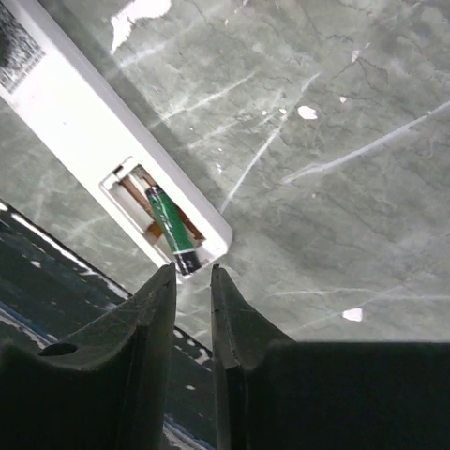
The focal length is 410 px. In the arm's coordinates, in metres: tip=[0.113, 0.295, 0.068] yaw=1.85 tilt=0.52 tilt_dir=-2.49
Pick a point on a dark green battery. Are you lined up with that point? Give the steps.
Dark green battery: pixel (166, 215)
Where the gripper would land: (214, 231)
Error right in the image ≈ -0.021 m
Error up in the image ≈ 0.007 m
Image right, in the arm's axes = (cos(yaw), sin(yaw)) = (cos(1.85), sin(1.85)) = (-0.276, 0.961)
Image up, in the arm's axes = (-sin(yaw), cos(yaw)) = (-0.961, -0.276)
Move = error right × image right + error up × image up = -0.021 × (-0.276, 0.961) + 0.007 × (-0.961, -0.276) = (-0.001, -0.022) m
Goal = tip + move = (0.113, 0.295) + (-0.001, -0.022) = (0.112, 0.273) m
Distance to move = √((-0.001)² + (-0.022)²) = 0.022 m
Lined up (within 0.02 m)? 0.022 ≥ 0.02, so no
